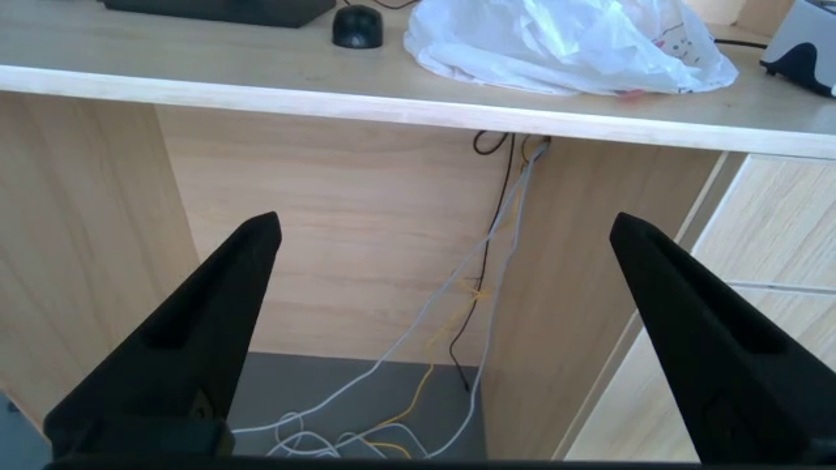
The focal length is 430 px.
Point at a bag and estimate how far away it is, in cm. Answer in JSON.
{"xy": [546, 46], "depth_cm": 28.8}
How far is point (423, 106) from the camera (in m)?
0.30
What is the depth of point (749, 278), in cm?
40.6
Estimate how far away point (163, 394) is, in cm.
7.2
